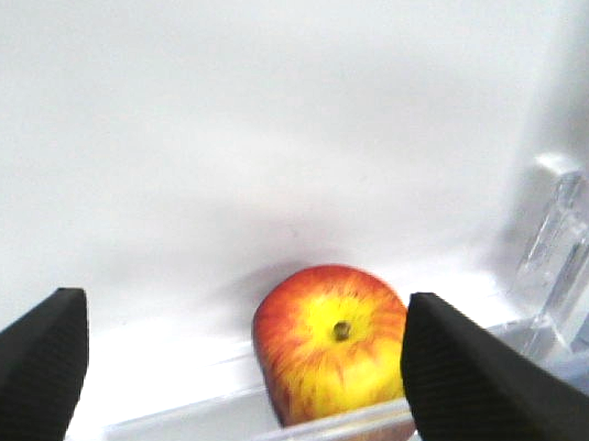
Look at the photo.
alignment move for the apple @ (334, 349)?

Just 31 mm right and 54 mm down.

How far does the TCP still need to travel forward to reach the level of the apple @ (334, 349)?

Roughly 65 mm.

